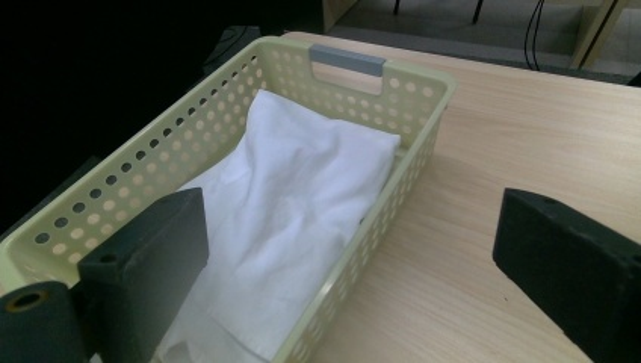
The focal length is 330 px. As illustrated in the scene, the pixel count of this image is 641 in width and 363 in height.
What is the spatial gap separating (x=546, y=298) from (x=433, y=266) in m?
0.179

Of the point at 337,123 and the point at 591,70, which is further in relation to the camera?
the point at 591,70

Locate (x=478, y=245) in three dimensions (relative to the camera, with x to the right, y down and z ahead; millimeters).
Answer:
(123, 50, 254)

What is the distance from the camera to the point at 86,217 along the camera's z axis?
257 millimetres

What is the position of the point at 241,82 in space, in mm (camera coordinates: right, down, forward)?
(-82, -103, 342)

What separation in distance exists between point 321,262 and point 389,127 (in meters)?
0.154

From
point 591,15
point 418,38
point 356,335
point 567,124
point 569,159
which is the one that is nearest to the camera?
point 356,335

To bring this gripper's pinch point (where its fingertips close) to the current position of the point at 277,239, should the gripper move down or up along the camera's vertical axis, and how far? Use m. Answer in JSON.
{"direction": "down", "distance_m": 0.035}

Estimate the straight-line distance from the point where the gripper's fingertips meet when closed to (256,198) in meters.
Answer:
0.137

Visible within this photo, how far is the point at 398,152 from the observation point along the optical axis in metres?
0.319

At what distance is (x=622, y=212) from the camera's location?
0.831 feet

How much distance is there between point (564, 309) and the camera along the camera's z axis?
0.073 meters

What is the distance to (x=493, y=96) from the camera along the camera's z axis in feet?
1.166

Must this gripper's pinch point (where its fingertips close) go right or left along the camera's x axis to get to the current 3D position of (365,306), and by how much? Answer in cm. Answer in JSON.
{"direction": "right", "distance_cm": 2.4}

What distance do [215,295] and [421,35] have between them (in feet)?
5.850

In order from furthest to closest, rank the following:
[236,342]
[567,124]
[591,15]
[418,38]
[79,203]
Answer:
[418,38] → [591,15] → [567,124] → [79,203] → [236,342]

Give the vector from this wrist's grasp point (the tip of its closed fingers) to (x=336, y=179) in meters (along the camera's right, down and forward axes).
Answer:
(0.005, -0.008, 0.172)

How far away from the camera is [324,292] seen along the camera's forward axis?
0.544ft

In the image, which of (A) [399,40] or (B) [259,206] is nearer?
(B) [259,206]

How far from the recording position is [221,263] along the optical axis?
0.216 metres

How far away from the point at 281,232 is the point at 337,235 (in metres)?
0.045

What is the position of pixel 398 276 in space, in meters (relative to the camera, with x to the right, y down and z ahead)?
(0.059, 0.072, 0.249)

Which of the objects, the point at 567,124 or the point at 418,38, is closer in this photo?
the point at 567,124

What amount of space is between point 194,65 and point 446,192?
167.0cm

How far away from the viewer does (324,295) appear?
165 millimetres

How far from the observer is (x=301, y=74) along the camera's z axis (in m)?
0.343

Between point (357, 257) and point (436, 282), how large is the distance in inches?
2.88
